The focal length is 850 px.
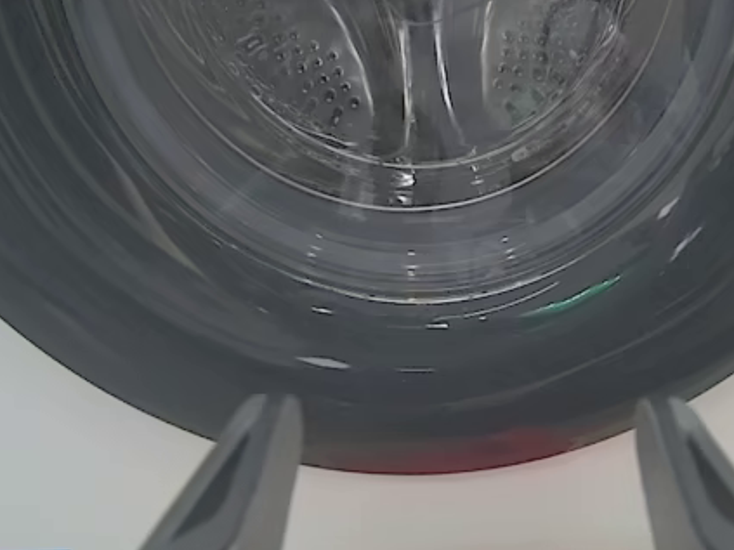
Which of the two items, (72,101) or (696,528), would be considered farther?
(72,101)

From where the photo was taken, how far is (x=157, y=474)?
0.493m

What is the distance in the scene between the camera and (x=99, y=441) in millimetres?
482

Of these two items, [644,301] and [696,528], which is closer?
[696,528]

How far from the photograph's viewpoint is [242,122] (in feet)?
1.410

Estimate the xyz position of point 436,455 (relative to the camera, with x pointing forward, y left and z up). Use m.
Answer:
(0.430, -0.036, -0.093)

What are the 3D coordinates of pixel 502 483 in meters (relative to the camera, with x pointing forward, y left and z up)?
(0.493, -0.080, -0.124)

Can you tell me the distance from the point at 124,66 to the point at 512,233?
20.0 cm

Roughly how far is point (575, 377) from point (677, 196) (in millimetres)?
99

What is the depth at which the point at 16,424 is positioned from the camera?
0.477 m

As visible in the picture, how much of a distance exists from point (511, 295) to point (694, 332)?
0.089 metres

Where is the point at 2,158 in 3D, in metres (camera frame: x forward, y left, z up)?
(0.370, 0.148, 0.047)

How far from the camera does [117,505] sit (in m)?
0.507

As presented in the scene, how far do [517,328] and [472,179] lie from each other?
0.279ft

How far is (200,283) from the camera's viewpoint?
1.322 feet

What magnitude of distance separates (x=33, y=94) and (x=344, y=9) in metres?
0.140

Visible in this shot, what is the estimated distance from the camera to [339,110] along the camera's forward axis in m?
0.431

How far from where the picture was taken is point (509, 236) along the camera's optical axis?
434mm

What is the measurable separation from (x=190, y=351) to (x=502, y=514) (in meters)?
0.221

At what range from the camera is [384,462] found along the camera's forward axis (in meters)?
0.433
